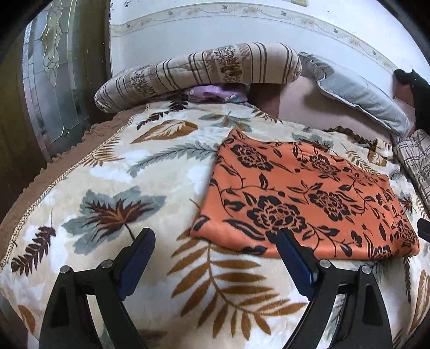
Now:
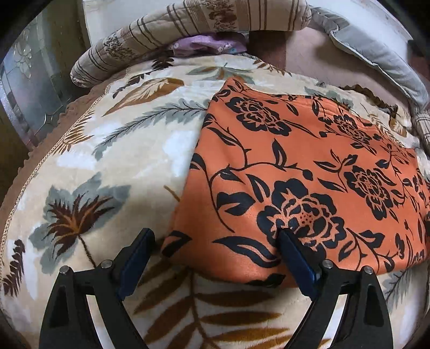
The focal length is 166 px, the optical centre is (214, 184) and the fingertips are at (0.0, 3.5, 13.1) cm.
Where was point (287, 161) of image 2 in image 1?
[268, 186]
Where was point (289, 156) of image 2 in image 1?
[270, 183]
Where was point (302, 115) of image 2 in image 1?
[284, 157]
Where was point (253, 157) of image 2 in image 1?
[247, 183]
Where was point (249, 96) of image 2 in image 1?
[246, 144]
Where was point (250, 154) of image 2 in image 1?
[245, 181]
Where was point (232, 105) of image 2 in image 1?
[235, 150]
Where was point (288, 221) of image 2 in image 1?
[268, 216]
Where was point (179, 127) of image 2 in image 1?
[197, 162]
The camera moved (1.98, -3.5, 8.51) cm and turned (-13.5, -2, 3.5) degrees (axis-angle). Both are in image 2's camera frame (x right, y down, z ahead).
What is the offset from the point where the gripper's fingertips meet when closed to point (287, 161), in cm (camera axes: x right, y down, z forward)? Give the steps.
Same point in image 1: (268, 186)
Lens distortion: too large to triangulate
Estimated depth: about 13.7 cm
Right of the camera: about 6.5 cm
Down from the camera: about -2.1 cm
Offset = (right, down, depth) - fingertips = (6.5, -2.1, 13.7) - (0.0, 3.5, 13.1) = (6.5, -5.6, 0.6) cm
If I closed now, would that point be between the fingertips? no
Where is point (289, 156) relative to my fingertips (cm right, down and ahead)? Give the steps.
Same point in image 1: (270, 183)
Lens distortion: too large to triangulate
Estimated depth: about 14.1 cm
Right of the camera: about 7.0 cm
Down from the camera: about -2.6 cm
Offset = (right, down, depth) - fingertips = (7.0, -2.6, 14.1) - (0.0, 3.5, 13.1) = (7.0, -6.1, 1.0) cm
If I closed now, would that point be between the fingertips? no
